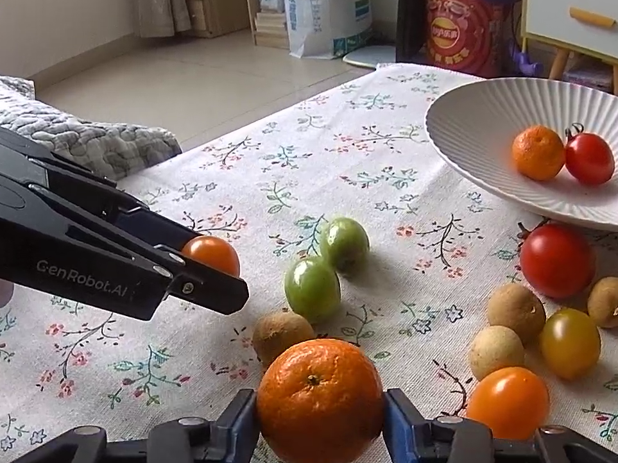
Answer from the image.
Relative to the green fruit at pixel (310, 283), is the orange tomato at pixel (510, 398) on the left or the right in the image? Right.
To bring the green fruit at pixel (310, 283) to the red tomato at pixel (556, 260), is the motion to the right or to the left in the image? Right.
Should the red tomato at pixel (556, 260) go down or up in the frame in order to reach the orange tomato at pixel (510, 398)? Down.
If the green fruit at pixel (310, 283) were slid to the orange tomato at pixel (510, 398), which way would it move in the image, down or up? Down.
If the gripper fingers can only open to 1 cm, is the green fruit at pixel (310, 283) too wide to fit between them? Yes.
